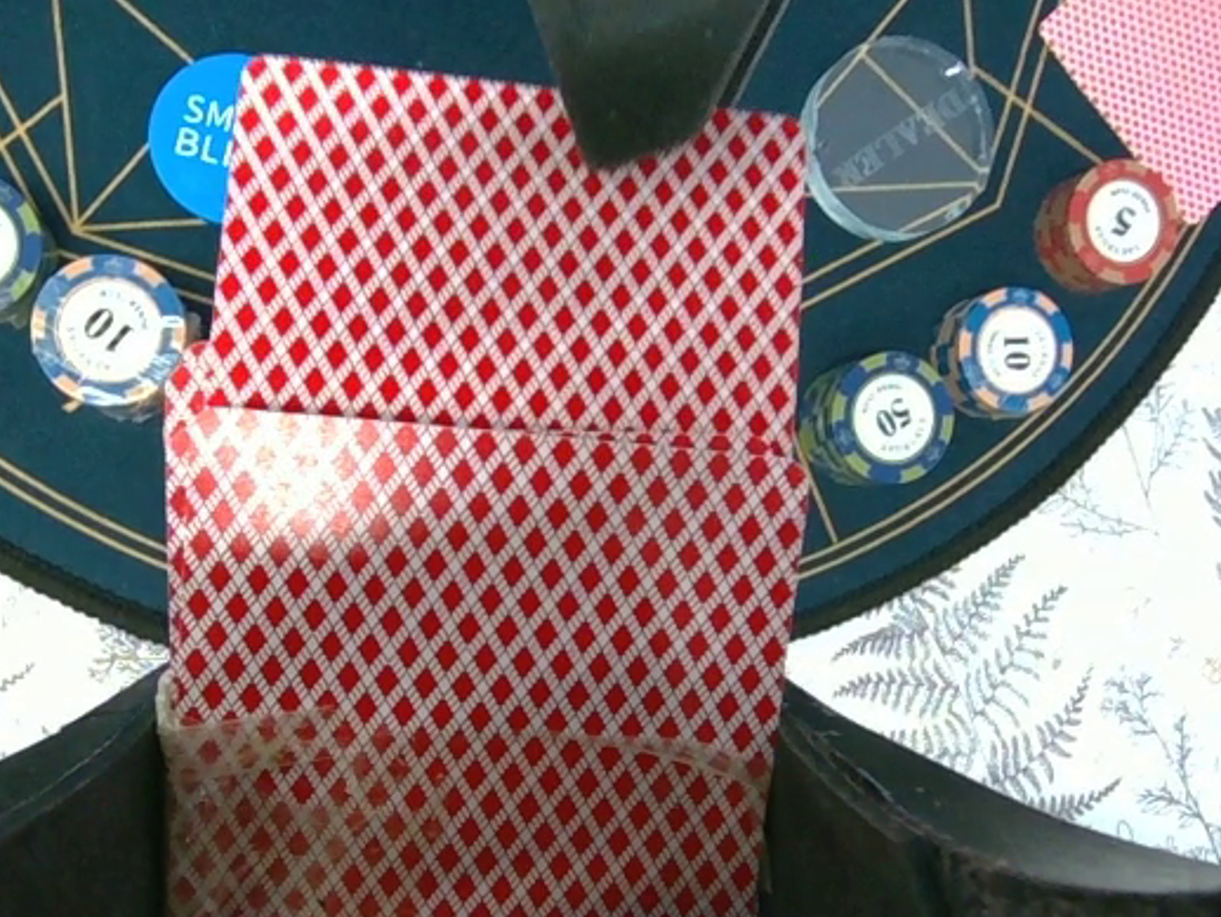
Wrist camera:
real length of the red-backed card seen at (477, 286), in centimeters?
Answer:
6.1 centimeters
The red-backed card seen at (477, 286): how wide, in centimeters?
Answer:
3.6 centimeters
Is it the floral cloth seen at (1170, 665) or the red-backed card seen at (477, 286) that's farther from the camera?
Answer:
the floral cloth
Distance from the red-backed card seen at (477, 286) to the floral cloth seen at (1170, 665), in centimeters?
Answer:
36.0 centimeters
